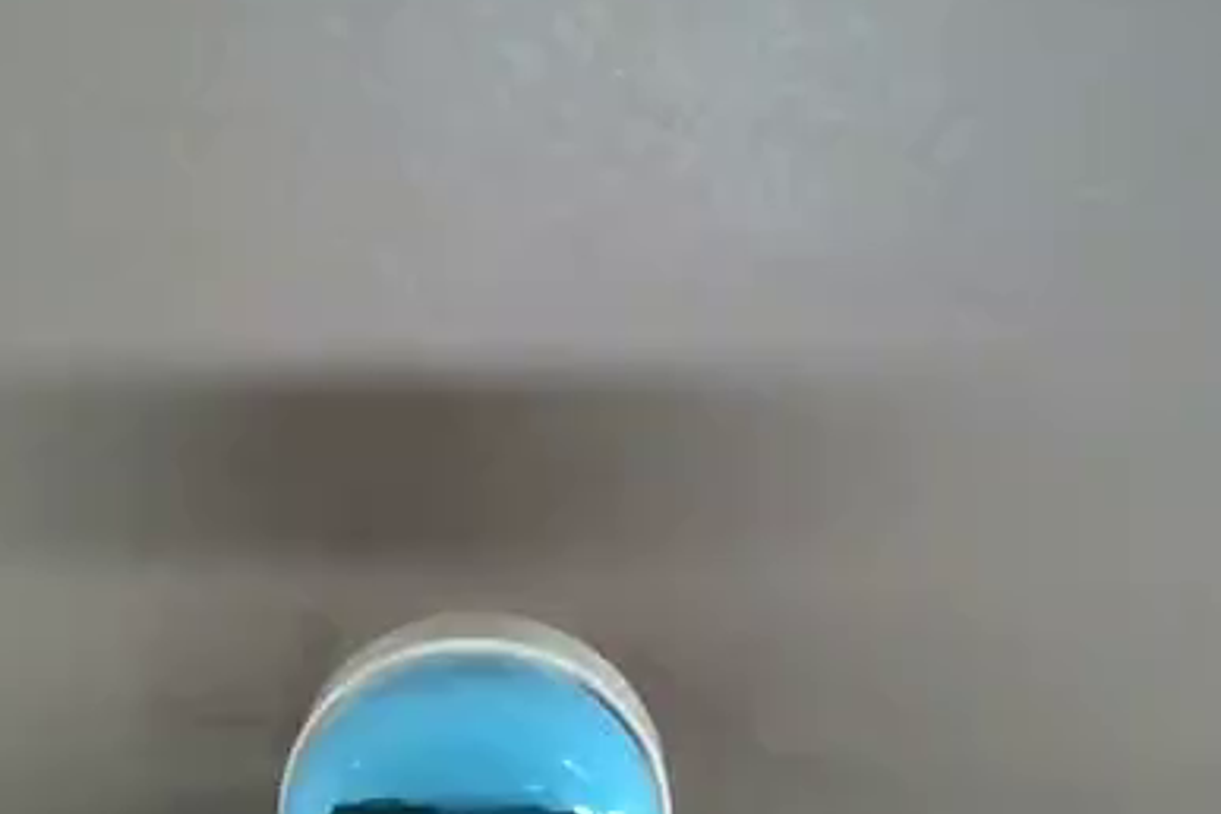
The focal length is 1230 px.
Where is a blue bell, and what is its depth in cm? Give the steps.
Position in the image: (477, 761)
Endpoints: (299, 739), (671, 811)
Size in pixels = √((671 - 299)² + (811 - 739)²) = 379 px
Actual size ≈ 5.8 cm
Depth = focal length × actual size / size in pixels = 1230 × 5.8 / 379 = 18.8 cm
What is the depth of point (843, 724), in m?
0.20
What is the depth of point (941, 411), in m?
0.19
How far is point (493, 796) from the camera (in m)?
0.17
